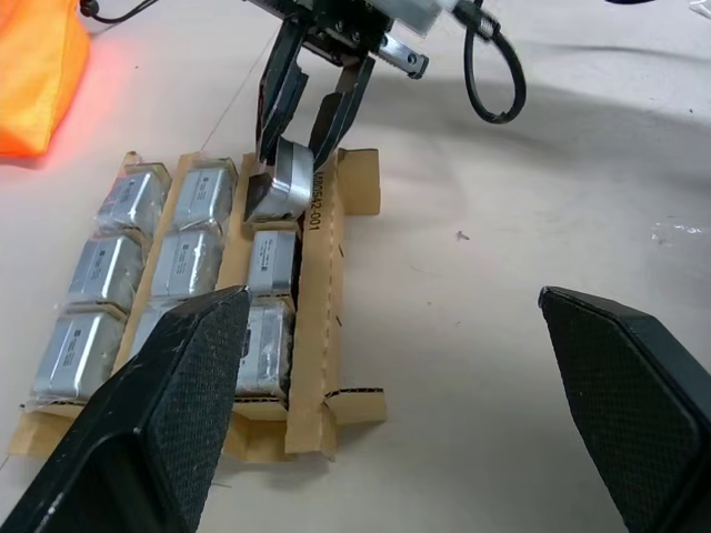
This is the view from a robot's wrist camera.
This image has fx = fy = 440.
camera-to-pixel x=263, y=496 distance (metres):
0.195
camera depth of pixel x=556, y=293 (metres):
0.096
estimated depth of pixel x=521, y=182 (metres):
0.277
